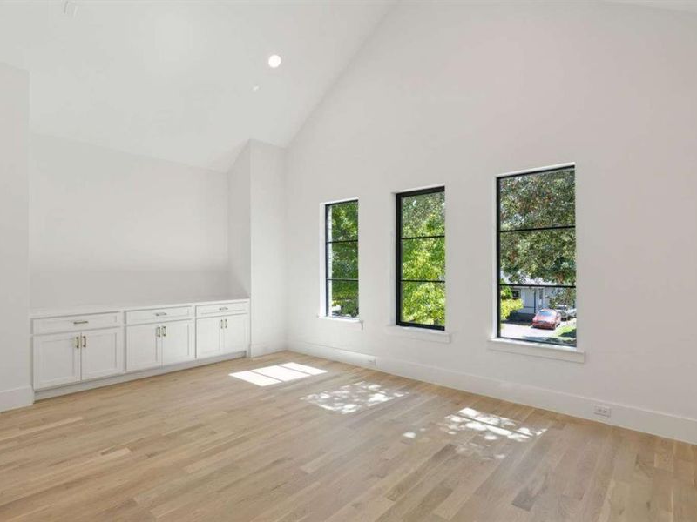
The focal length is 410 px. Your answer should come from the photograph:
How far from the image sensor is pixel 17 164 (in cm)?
385

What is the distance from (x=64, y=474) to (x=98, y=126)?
378cm

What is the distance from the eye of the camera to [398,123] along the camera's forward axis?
4.95 m

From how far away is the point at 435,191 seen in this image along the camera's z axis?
4771 millimetres

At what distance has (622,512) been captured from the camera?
7.57 ft

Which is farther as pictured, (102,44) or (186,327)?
(186,327)

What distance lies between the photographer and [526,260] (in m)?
4.08

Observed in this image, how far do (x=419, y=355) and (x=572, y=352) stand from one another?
159 cm

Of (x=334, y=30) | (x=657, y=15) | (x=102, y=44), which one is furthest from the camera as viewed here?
(x=334, y=30)

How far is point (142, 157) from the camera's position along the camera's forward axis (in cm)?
537

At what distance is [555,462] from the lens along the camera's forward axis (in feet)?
9.34

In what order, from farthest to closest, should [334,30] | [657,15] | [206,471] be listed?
[334,30] > [657,15] > [206,471]

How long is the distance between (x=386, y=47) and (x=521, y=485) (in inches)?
188

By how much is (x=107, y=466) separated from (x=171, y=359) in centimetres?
233

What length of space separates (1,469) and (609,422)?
14.9ft

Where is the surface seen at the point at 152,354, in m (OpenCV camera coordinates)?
(-2.33, 1.11, 4.80)

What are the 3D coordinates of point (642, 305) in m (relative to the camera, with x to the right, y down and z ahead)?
(2.36, 0.36, 3.39)

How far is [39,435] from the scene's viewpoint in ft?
10.5

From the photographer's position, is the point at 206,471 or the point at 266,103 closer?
the point at 206,471

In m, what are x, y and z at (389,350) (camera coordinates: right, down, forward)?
(0.49, 1.09, 5.03)

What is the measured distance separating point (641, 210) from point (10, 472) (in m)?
4.97

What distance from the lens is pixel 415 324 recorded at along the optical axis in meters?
4.95

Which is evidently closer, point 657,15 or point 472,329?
point 657,15
